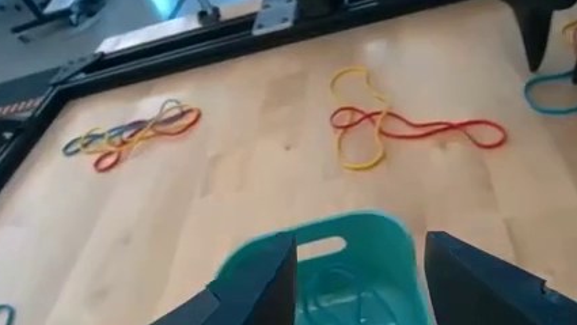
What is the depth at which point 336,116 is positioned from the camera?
39.6 centimetres

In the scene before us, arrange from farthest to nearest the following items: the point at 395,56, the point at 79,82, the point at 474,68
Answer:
the point at 79,82
the point at 395,56
the point at 474,68

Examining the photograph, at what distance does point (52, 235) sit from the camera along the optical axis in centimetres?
40.8

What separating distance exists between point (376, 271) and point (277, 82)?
0.924 feet

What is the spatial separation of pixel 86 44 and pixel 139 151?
3.327m

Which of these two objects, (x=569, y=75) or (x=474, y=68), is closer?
(x=569, y=75)

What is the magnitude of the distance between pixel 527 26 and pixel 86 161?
0.441 metres

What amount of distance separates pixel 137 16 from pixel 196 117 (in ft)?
10.979

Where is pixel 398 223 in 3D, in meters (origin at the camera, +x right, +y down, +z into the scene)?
(0.054, 0.030, 0.212)

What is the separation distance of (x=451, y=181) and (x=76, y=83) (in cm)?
51.6

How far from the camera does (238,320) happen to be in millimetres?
63

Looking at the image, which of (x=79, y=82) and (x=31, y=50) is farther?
(x=31, y=50)

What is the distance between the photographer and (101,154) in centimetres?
48.6

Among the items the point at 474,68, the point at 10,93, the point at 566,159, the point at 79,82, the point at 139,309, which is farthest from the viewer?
the point at 10,93

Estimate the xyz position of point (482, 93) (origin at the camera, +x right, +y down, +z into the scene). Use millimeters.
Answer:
(160, -57, 353)

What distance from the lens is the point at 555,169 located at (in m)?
0.275

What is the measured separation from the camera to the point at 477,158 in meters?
0.305

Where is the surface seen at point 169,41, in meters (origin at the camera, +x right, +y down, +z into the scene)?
(-0.159, -0.162, 0.613)

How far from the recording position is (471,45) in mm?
407

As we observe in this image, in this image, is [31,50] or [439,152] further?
[31,50]

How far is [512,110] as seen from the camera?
12.87 inches

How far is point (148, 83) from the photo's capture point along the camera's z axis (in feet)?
1.902

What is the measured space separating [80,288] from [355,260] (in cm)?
22.6
